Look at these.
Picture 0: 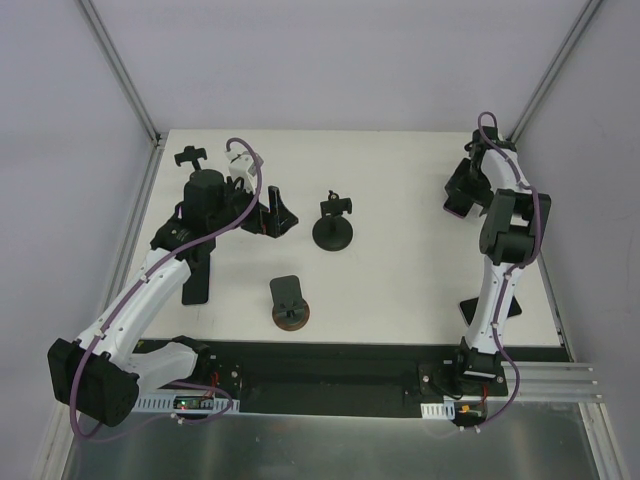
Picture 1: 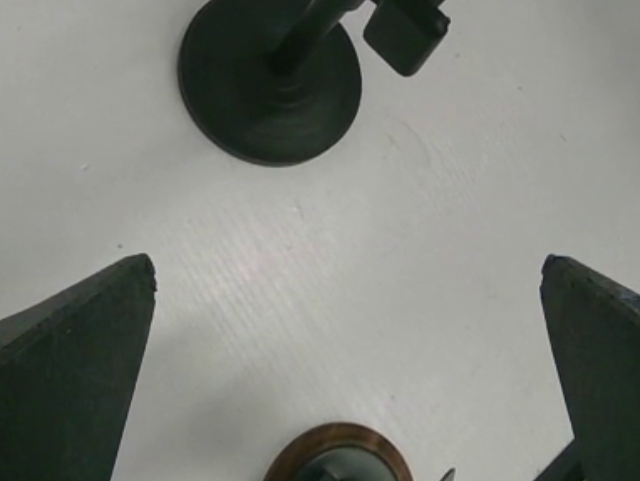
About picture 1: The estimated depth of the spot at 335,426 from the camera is 381 millimeters.
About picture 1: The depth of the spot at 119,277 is 132 millimeters.
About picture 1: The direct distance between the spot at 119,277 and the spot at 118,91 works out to 260 millimeters.
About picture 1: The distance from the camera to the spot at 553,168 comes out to 462 millimeters.
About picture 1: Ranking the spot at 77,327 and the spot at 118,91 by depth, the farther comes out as the spot at 118,91.
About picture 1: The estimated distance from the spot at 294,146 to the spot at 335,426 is 162 millimeters.
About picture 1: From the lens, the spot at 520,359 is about 431 millimeters away.
